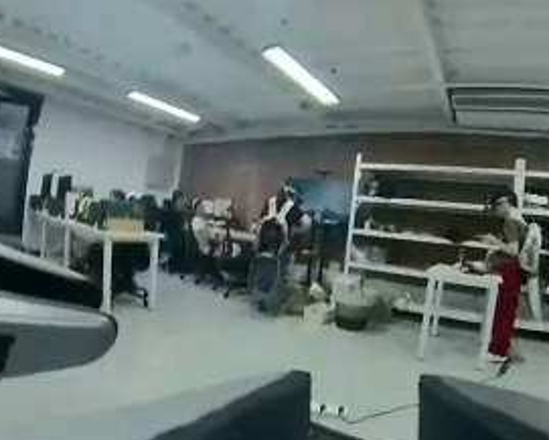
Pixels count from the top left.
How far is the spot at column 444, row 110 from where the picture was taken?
135.6 inches
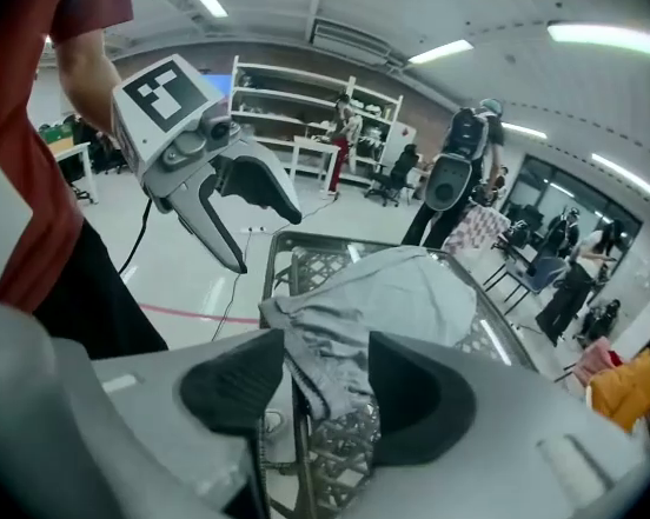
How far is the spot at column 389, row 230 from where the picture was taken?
91.9 inches
